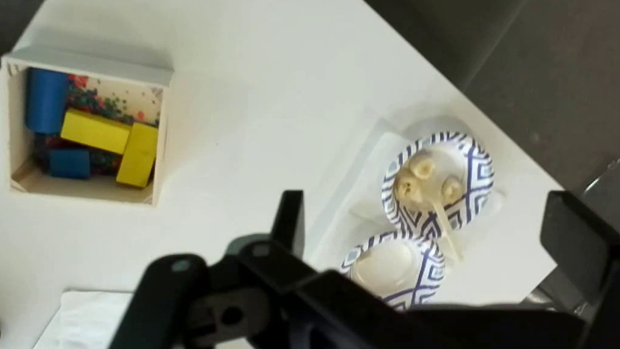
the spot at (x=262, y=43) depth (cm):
49.3
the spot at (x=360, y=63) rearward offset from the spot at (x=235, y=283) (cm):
40.4
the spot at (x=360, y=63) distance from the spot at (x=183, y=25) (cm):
19.9
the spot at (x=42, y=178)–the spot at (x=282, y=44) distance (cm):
29.2
